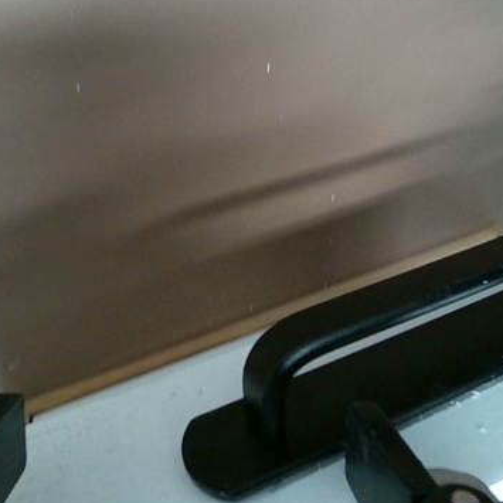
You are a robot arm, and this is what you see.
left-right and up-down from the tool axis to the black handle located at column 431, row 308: Right by 7.5 centimetres, up by 2.8 centimetres.
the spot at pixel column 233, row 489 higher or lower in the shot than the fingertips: Lower.
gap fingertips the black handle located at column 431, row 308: 8.1 centimetres.
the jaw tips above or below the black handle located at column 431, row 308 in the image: Below.
